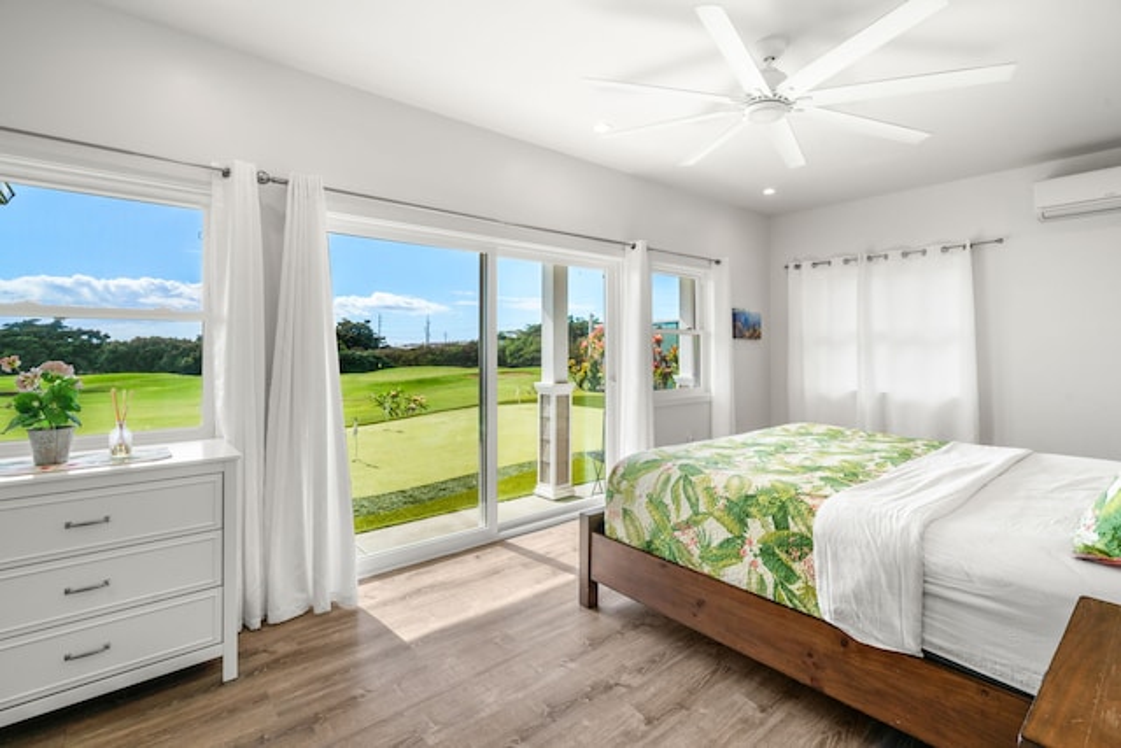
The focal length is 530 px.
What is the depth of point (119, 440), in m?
1.912
